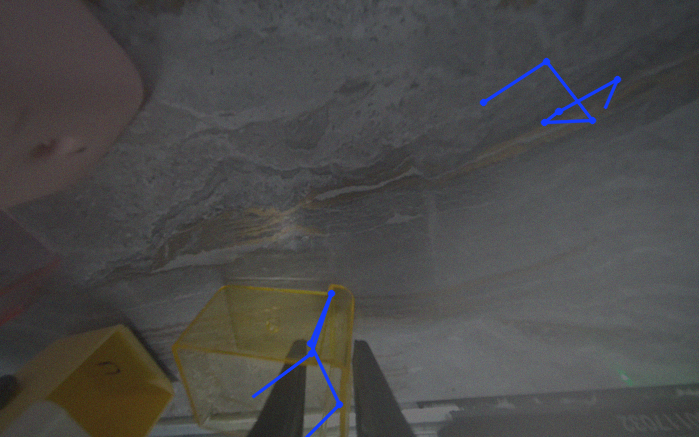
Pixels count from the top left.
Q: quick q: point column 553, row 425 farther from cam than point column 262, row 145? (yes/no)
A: yes
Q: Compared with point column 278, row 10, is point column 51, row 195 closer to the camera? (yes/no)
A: no
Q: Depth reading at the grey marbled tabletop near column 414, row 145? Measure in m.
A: 0.09 meters
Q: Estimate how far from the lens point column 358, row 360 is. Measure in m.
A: 0.08 meters
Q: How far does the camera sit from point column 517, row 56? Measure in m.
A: 0.08 meters
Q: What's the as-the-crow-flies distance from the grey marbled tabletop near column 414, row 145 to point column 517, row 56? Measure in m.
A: 0.04 meters
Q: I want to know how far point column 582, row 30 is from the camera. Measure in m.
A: 0.07 meters
